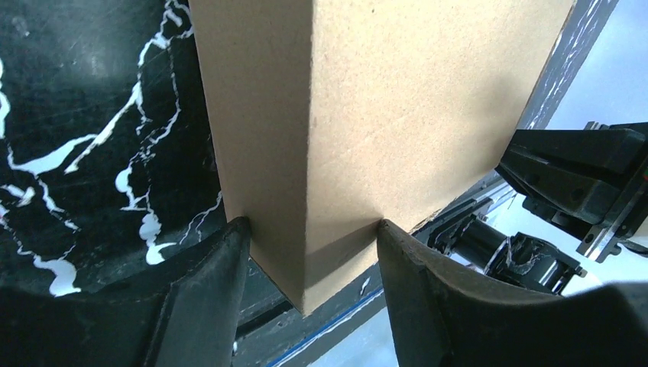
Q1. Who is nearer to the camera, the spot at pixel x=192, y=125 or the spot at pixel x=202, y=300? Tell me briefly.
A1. the spot at pixel x=202, y=300

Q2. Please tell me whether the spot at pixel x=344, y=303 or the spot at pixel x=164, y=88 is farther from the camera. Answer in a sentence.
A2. The spot at pixel x=344, y=303 sits farther back.

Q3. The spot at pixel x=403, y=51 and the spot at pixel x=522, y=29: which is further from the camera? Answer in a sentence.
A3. The spot at pixel x=522, y=29 is more distant.

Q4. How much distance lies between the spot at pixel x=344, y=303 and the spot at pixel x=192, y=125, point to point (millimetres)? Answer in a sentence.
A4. It comes to 271 millimeters.

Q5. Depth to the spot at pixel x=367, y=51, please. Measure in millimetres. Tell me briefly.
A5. Close to 81 millimeters.

